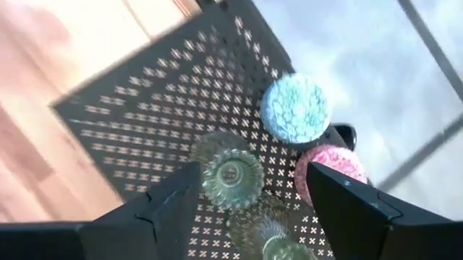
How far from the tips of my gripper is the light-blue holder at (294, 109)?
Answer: 11.5 cm
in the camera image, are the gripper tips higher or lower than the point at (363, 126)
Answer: lower
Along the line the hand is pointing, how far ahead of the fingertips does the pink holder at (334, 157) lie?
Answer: 9.1 cm
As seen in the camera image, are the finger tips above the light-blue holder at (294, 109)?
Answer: no
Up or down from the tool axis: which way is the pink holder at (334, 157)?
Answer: down
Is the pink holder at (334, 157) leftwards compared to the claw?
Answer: no
